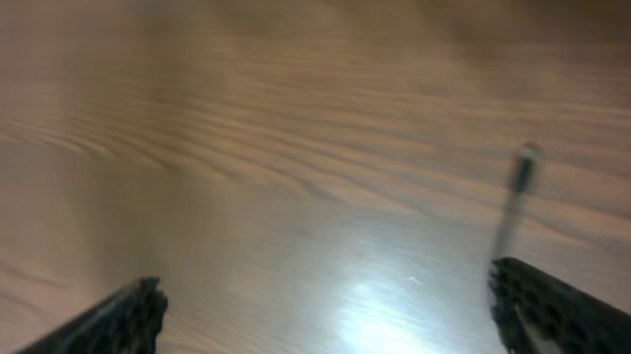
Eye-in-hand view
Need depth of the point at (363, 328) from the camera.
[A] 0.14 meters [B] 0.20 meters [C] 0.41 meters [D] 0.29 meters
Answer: D
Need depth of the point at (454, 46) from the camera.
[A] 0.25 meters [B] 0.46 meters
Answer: A
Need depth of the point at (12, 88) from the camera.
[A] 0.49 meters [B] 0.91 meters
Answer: A
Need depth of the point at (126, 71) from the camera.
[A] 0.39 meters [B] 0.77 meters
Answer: A
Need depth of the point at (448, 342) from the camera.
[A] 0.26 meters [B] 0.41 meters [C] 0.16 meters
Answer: A
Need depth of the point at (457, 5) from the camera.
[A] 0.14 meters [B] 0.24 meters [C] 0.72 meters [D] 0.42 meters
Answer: B
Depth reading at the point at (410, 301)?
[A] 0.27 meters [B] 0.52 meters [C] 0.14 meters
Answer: A
